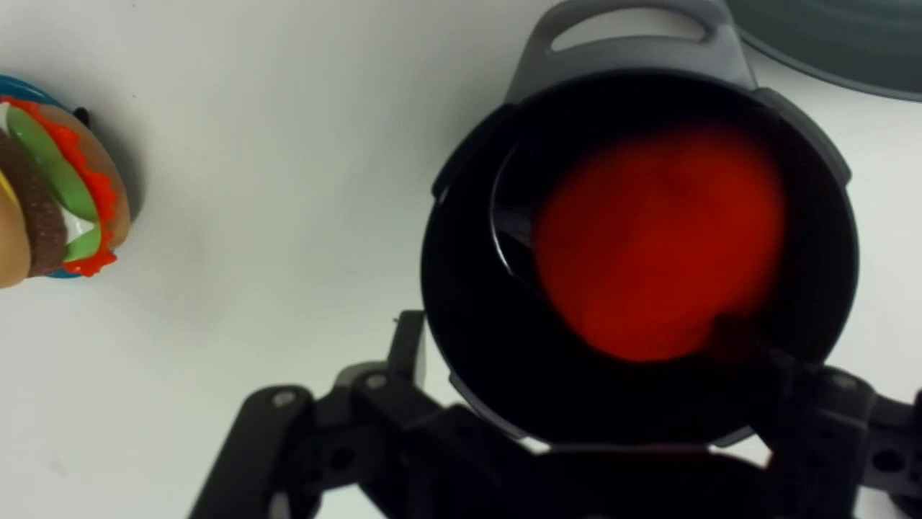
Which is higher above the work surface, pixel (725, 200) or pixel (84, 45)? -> pixel (725, 200)
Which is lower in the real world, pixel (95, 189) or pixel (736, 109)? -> pixel (95, 189)
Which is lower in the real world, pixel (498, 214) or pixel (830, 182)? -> pixel (498, 214)
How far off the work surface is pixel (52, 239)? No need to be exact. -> 2 inches
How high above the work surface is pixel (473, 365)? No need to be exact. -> 3 inches
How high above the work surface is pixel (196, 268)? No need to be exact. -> 0 inches
